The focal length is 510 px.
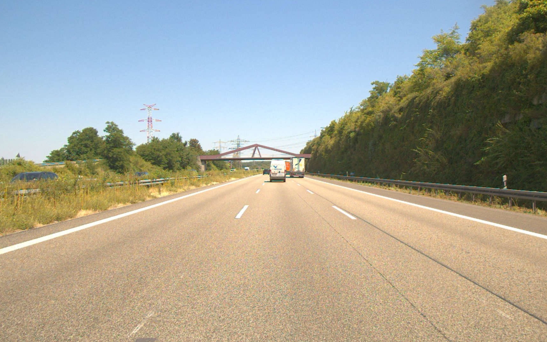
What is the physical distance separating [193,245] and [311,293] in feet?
14.3

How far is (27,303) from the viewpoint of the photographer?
19.3 feet

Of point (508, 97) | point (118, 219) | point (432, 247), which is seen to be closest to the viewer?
point (432, 247)

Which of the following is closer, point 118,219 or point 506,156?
point 118,219

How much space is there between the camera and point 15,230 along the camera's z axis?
12.4 m

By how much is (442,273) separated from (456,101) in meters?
33.4

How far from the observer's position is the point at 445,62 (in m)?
44.9

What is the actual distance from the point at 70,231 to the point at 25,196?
2.97 metres

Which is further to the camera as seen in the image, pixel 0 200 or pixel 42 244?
pixel 0 200

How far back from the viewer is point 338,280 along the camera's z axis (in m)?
7.09

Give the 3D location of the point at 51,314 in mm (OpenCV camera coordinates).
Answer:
(-2294, 1417, 5382)

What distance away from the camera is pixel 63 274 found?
745 centimetres

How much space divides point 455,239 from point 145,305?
25.5 ft

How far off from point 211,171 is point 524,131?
42.5 m

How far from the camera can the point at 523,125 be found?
25837mm

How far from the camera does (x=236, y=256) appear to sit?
9.00m

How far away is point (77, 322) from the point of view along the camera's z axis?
17.2 feet

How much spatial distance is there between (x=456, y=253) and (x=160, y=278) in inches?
217

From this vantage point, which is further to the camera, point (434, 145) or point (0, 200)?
point (434, 145)

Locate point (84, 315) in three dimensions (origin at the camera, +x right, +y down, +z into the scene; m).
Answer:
(-1.97, 1.44, 5.43)

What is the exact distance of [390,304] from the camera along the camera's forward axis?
5874 millimetres

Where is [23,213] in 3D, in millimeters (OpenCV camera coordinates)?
(-6427, 1045, 13352)

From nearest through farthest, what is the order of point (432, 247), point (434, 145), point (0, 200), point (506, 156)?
1. point (432, 247)
2. point (0, 200)
3. point (506, 156)
4. point (434, 145)
